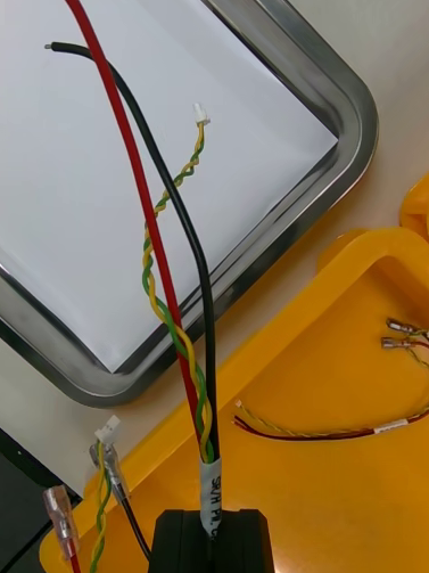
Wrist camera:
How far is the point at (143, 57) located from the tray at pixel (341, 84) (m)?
0.118 metres

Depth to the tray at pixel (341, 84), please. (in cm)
24.1 centimetres

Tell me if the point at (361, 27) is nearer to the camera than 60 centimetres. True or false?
True

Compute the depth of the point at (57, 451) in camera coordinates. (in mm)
342 millimetres

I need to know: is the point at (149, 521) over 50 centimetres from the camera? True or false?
False

